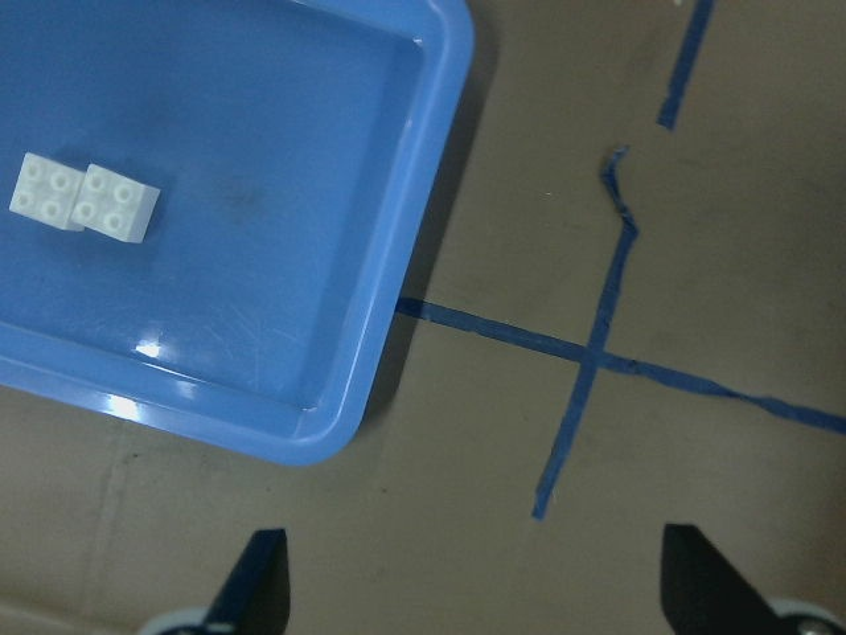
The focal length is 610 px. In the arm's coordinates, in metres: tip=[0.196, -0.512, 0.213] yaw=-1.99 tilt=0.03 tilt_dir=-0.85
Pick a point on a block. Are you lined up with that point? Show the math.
Block: at (48, 185)
Where the gripper would land: (444, 395)
Gap right in the picture: about -0.209 m
Gap up in the picture: about 0.121 m
Picture right, in the arm's axes = (cos(yaw), sin(yaw)) = (cos(-1.99), sin(-1.99)) = (-0.407, -0.913)
Picture up, in the arm's axes = (-sin(yaw), cos(yaw)) = (0.913, -0.407)
Move = gap right * picture right + gap up * picture up = -0.209 * (-0.407, -0.913) + 0.121 * (0.913, -0.407) = (0.196, 0.142) m
Target = tip + move = (0.196, -0.512) + (0.196, 0.142) = (0.392, -0.370) m
Length of the move = sqrt(0.196^2 + 0.142^2) = 0.242 m
Lined up (within 0.02 m)? 0.242 >= 0.02, so no
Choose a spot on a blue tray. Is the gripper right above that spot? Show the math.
Blue tray: at (286, 122)
Where the gripper would land: (444, 395)
Gap right in the picture: about -0.086 m
Gap up in the picture: about 0.156 m
Picture right, in the arm's axes = (cos(yaw), sin(yaw)) = (cos(-1.99), sin(-1.99)) = (-0.407, -0.913)
Picture up, in the arm's axes = (-sin(yaw), cos(yaw)) = (0.913, -0.407)
Move = gap right * picture right + gap up * picture up = -0.086 * (-0.407, -0.913) + 0.156 * (0.913, -0.407) = (0.177, 0.015) m
Target = tip + move = (0.196, -0.512) + (0.177, 0.015) = (0.373, -0.497) m
Length of the move = sqrt(0.177^2 + 0.015^2) = 0.178 m
Lined up (within 0.02 m)? 0.178 >= 0.02, so no
